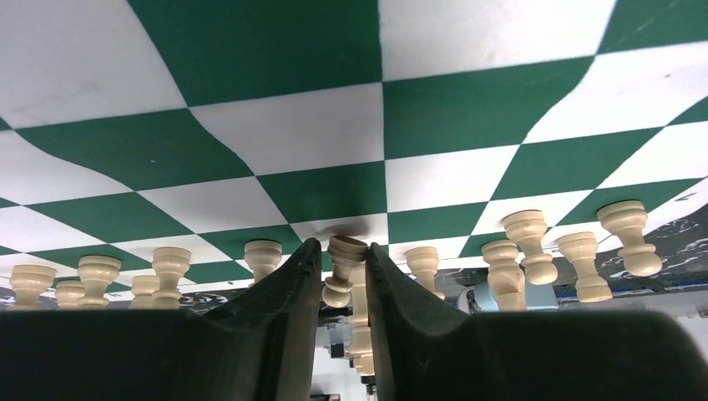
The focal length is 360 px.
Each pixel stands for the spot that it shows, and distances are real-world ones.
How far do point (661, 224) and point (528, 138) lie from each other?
5.05 inches

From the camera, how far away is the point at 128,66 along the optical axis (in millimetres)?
63

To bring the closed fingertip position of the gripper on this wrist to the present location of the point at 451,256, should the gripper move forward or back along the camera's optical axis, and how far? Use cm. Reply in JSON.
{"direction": "forward", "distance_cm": 4.4}

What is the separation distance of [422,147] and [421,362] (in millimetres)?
58

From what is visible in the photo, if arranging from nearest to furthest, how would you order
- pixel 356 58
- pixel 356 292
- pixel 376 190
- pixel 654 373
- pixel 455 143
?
pixel 654 373, pixel 356 58, pixel 455 143, pixel 376 190, pixel 356 292

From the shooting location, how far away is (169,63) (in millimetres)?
62

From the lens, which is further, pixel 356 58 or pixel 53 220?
pixel 53 220

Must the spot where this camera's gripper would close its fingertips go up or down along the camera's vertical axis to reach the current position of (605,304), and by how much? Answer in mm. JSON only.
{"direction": "down", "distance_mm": 99}

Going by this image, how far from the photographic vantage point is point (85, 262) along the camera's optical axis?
15.3 cm

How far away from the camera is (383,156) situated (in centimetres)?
9.6

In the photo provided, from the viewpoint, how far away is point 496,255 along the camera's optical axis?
172 millimetres

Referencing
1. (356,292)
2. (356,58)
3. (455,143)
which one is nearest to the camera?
(356,58)

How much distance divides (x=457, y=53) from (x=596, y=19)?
0.076 feet

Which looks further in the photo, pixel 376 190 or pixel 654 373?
pixel 376 190

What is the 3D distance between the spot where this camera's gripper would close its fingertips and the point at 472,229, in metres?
0.057

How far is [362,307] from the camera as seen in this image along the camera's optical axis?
0.171 metres

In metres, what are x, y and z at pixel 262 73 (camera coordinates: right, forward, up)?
(-0.016, 0.066, 0.024)

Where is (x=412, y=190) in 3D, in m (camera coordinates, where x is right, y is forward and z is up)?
(0.021, 0.117, 0.005)

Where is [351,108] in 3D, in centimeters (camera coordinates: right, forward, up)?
(0.1, 7.7, 2.0)

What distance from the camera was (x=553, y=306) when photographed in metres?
0.245

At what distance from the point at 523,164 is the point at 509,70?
0.044m

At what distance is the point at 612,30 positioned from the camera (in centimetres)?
6.2

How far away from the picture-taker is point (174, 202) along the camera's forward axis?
11.3 cm

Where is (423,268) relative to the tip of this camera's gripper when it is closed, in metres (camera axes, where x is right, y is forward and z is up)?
(0.039, 0.023, -0.013)

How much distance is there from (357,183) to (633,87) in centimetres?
7.0

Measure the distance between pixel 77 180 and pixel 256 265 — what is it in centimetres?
7.1

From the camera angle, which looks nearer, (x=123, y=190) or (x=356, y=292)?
(x=123, y=190)
